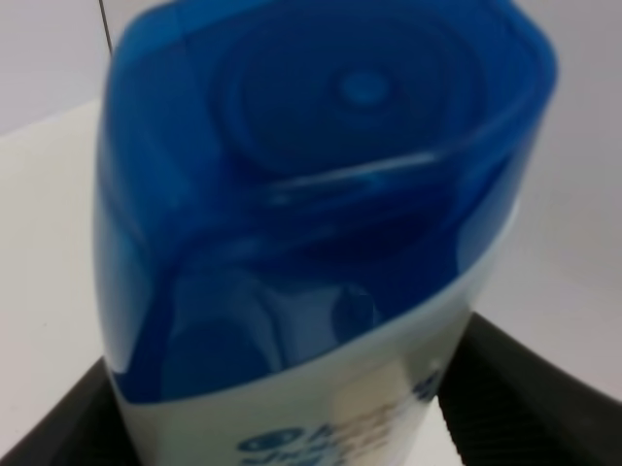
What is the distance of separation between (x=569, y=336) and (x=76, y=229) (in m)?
0.398

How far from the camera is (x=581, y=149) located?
1.331 ft

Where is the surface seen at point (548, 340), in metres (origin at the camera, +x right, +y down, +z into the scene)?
(0.173, 0.074, 0.425)

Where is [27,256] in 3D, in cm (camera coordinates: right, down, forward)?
(-22.5, 1.6, 47.5)

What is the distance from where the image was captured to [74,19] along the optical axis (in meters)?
0.537

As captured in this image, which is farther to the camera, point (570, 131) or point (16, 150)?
point (16, 150)

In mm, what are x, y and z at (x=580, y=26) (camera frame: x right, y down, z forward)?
(168, -130, 365)

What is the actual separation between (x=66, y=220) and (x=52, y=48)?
0.167 metres

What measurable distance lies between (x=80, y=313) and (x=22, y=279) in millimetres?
62

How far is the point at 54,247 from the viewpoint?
1.584ft

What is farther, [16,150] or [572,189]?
[16,150]

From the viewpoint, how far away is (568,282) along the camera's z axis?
46.3 cm

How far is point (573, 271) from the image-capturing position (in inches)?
18.22

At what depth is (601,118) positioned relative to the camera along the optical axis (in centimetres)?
38.5

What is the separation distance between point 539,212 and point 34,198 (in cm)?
42.7

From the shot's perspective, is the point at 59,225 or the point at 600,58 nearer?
the point at 600,58

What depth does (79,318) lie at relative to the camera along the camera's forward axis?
16.98 inches

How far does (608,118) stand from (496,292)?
0.148 metres

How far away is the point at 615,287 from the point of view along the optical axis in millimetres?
451

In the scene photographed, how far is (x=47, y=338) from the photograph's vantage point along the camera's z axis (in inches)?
16.48

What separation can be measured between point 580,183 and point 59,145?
1.547ft
